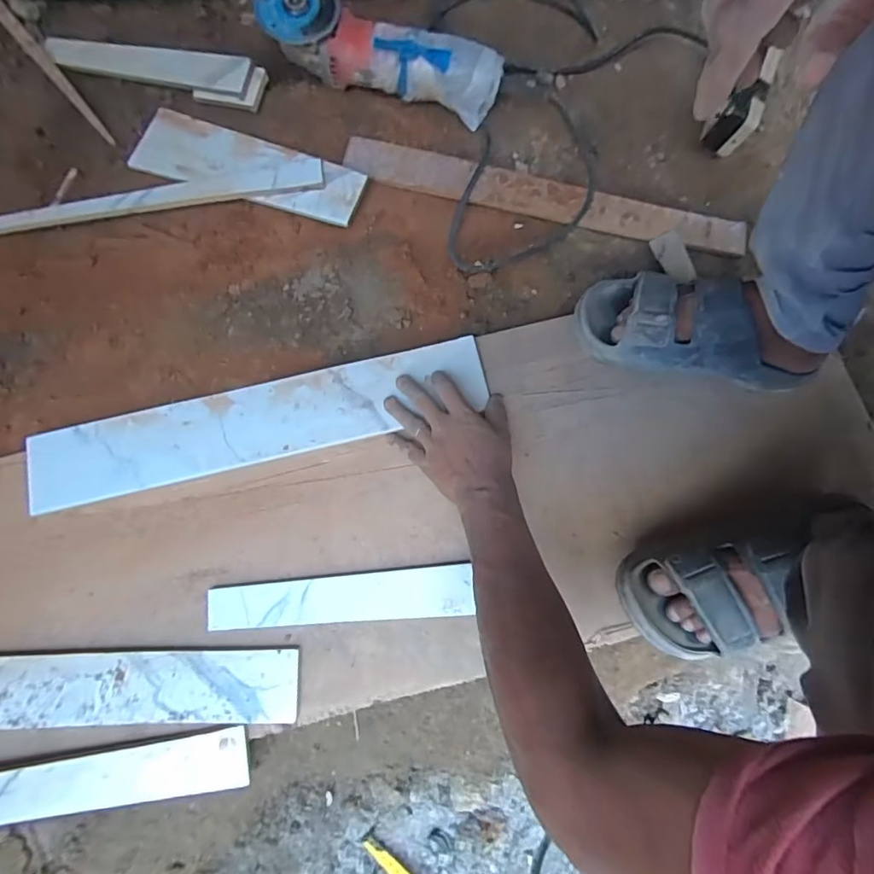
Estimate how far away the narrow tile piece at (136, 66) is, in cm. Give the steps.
Edge pixels: (49, 52), (248, 78)
True size ~ 25.3 cm
Size in the image = sqrt((248 - 49)**2 + (78 - 52)**2) = 201 px
Focal length ~ 510 px
Distance from the camera = focal length * true size / size in the image = 510 * 25.3 / 201 = 64.2 cm
